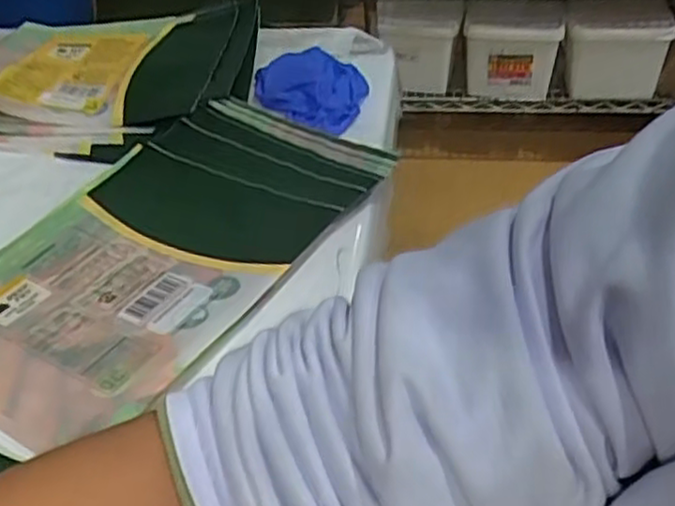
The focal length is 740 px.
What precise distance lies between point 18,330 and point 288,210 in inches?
7.39

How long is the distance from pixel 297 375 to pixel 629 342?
0.102 metres

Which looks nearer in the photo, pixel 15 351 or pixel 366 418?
pixel 366 418

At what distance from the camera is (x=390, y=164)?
0.519 meters

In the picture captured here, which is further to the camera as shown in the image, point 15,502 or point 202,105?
point 202,105

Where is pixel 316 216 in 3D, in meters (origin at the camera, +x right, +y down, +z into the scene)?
(-0.014, -0.024, 0.496)

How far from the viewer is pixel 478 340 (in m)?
0.219

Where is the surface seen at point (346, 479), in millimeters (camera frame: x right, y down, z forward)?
(3, 72, 234)

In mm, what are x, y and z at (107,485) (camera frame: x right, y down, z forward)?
(-77, 78, 244)

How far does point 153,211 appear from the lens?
50.1 centimetres

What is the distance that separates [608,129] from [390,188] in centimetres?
144.7

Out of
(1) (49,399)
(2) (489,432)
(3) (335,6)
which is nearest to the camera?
(2) (489,432)

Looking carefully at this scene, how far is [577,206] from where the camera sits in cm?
22.8

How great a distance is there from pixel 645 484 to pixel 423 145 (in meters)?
1.575

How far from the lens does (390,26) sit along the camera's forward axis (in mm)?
1505

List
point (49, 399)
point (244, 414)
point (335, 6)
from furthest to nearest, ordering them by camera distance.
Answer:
point (335, 6), point (49, 399), point (244, 414)

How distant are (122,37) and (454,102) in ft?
3.217

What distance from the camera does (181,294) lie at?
1.427 feet

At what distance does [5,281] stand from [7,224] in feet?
0.291

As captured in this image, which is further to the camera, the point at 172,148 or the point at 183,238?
the point at 172,148

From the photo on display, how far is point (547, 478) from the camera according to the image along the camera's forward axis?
8.63 inches

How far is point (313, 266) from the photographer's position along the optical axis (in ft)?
1.493

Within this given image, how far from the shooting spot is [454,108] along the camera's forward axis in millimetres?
1581
